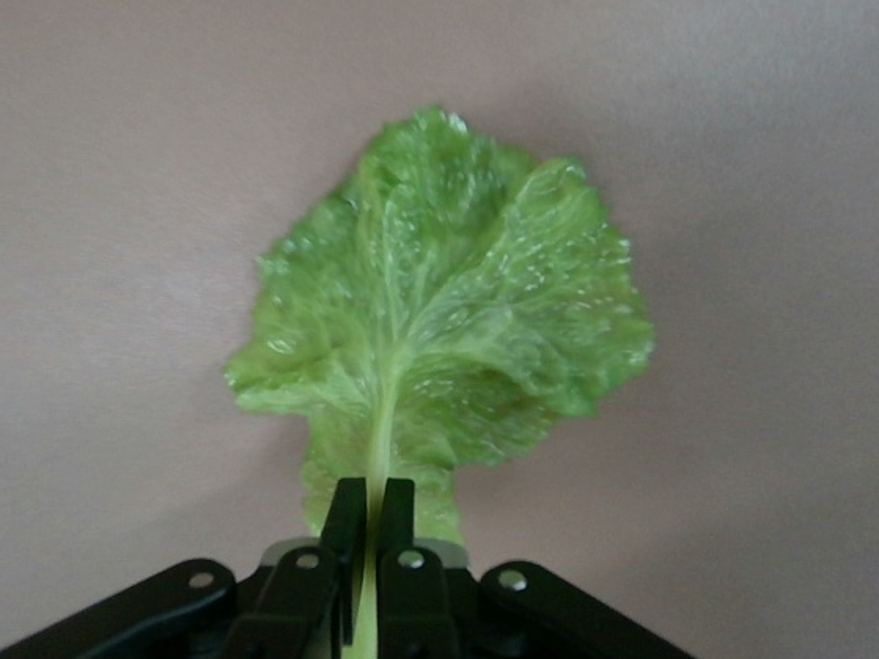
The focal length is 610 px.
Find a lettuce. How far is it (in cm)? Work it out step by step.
Position in the image: (447, 309)
Edge pixels: (310, 436), (586, 181)
Span in the image = √((586 − 310)² + (436 − 181)²) = 376 px
Physical span ≈ 12.5 cm
Distance from the camera = focal length × physical span / span in the image = 610 × 12.5 / 376 = 20.3 cm
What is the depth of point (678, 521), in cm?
22.2
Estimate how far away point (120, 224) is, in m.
0.206
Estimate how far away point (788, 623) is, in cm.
22.7
